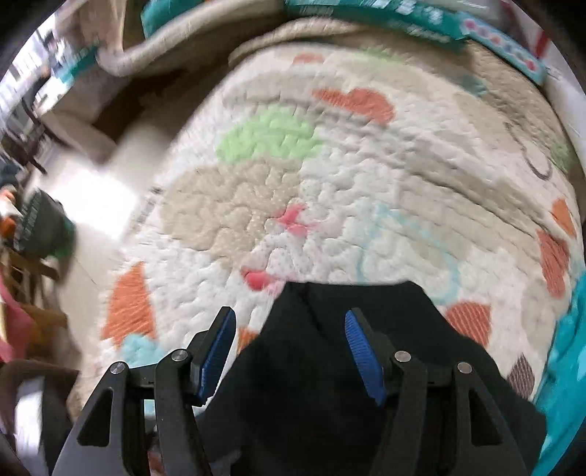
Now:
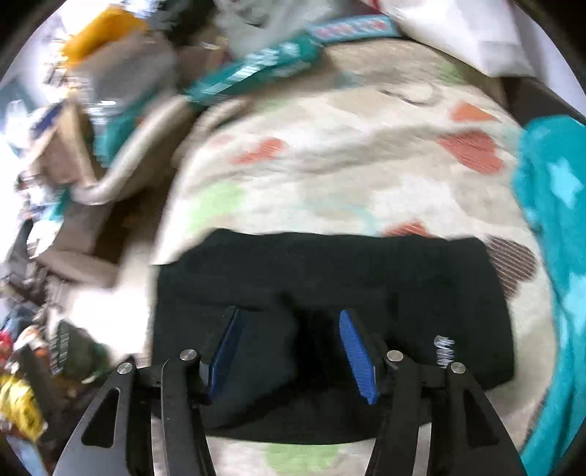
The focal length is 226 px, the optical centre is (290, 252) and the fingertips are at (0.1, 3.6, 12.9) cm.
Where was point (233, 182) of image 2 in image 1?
[308, 120]
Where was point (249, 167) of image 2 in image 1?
[336, 112]
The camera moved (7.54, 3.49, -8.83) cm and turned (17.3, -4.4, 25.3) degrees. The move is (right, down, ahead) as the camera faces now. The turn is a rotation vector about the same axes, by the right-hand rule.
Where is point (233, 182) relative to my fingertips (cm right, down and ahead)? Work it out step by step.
In image 1: (308, 120)
Lens distortion: significant, but it mostly cancels in the depth
Without the rotation = (308, 120) rotated by (-17.3, 4.4, -25.3) degrees = (284, 199)
Shift in x = 284 - 233 = 51 px
Pixels from centre = 284 - 290 = -6 px
Depth = (focal length * move right - pixels from centre * move ahead) / shift = (226 * 7.54 - (-6) * (-8.83)) / 51 = (1704.04 - 52.98) / 51 = 1651.06 / 51 = 32.4 cm
Right of the camera: about -8.5 cm
Down from the camera: about -10.6 cm
From the fingertips = (right, down, depth) - fingertips = (-8.5, -10.6, 32.4) - (0.1, 3.6, 12.9) = (-8.6, -14.2, 19.5) cm
Between the fingers? no
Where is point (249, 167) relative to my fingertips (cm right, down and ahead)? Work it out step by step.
In image 1: (336, 112)
Lens distortion: significant, but it mostly cancels in the depth
Without the rotation = (336, 112) rotated by (-17.3, 4.4, -25.3) degrees = (304, 183)
Shift in x = 304 - 249 = 55 px
Pixels from centre = 304 - 290 = 14 px
Depth = (focal length * move right - pixels from centre * move ahead) / shift = (226 * 7.54 - 14 * (-8.83)) / 55 = (1704.04 - (-123.62)) / 55 = 1827.66 / 55 = 33.2 cm
Right of the camera: about -6.4 cm
Down from the camera: about -13.2 cm
From the fingertips = (right, down, depth) - fingertips = (-6.4, -13.2, 33.2) - (0.1, 3.6, 12.9) = (-6.5, -16.8, 20.3) cm
Between the fingers? no
